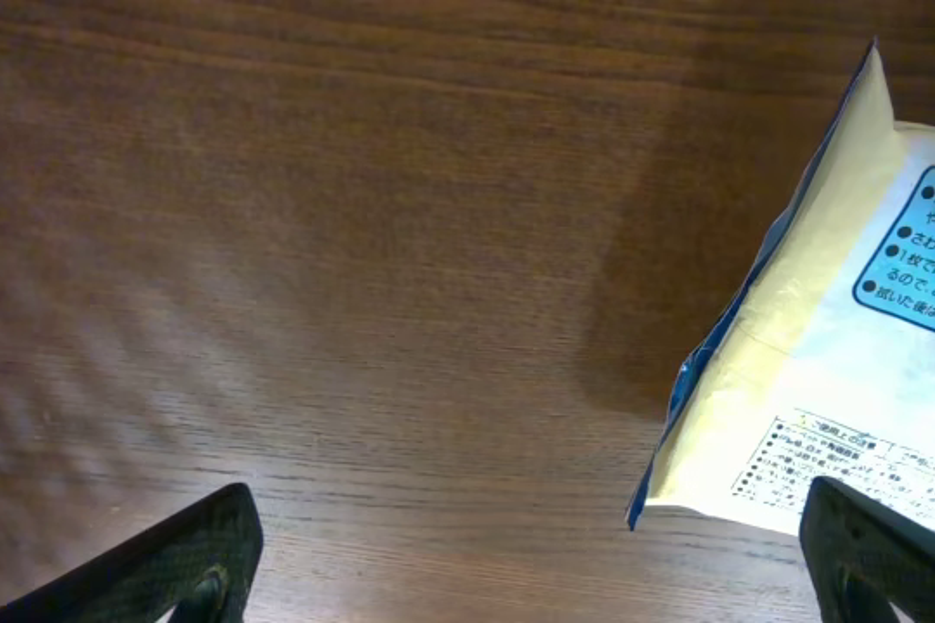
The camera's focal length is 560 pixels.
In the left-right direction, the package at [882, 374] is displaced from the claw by 90 mm right.
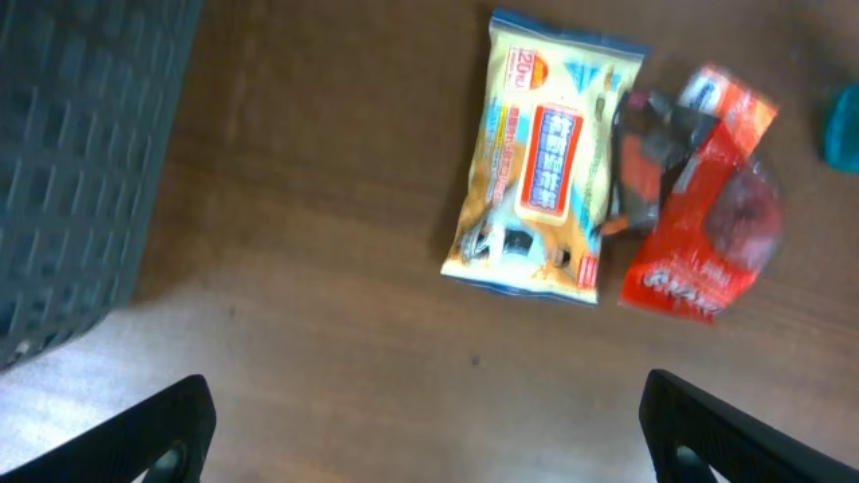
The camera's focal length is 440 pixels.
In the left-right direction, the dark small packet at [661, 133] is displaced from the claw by 191 mm right.
